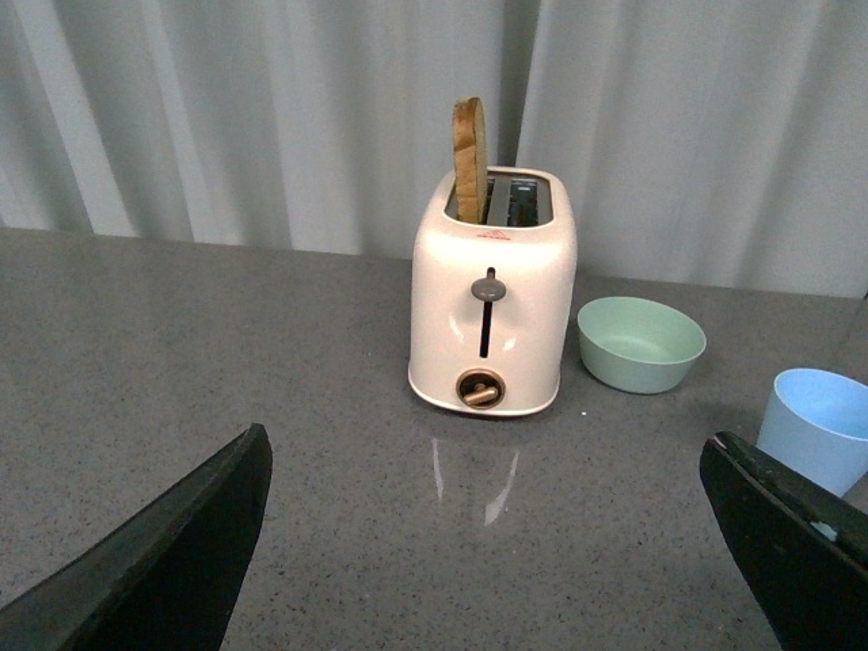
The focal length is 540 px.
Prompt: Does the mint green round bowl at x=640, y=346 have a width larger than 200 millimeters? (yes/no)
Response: No

